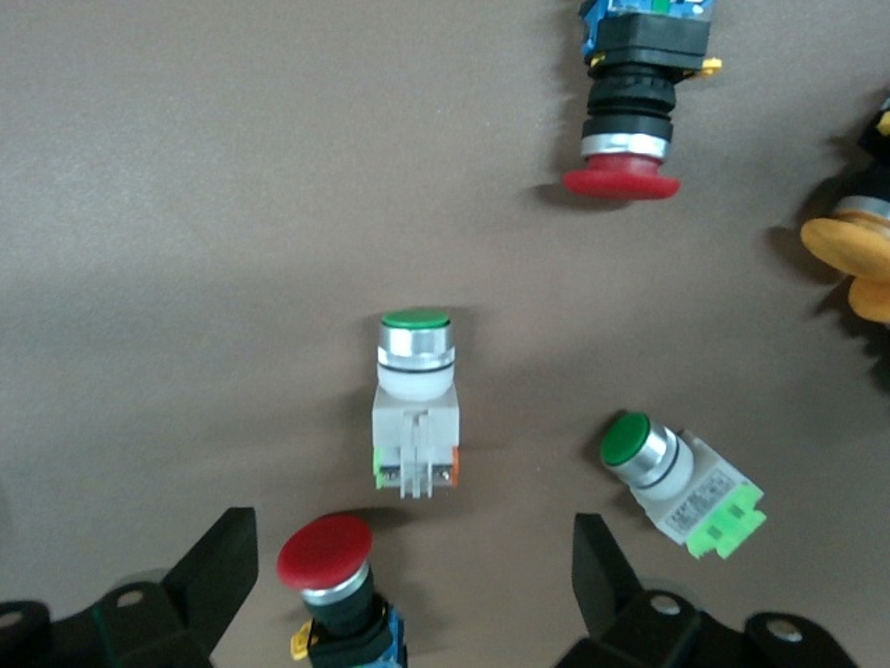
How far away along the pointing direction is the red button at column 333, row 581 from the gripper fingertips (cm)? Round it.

4

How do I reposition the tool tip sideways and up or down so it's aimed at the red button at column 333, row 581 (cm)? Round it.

left: 3, then down: 3

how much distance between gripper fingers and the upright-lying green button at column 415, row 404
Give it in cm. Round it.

5

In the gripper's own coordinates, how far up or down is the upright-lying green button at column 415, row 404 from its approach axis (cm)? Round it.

up: 4

